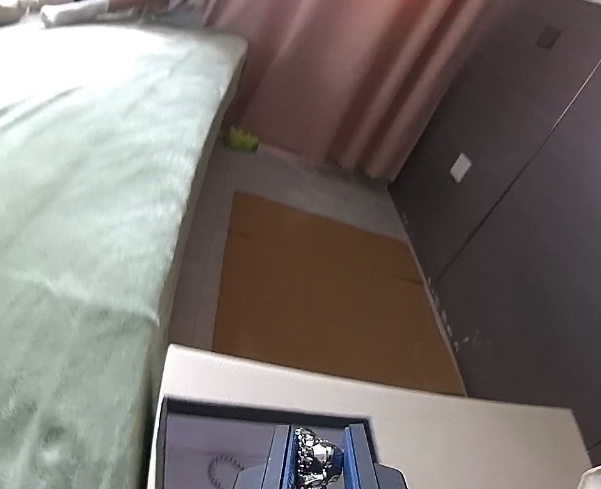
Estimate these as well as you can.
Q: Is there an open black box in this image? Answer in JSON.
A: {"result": true}
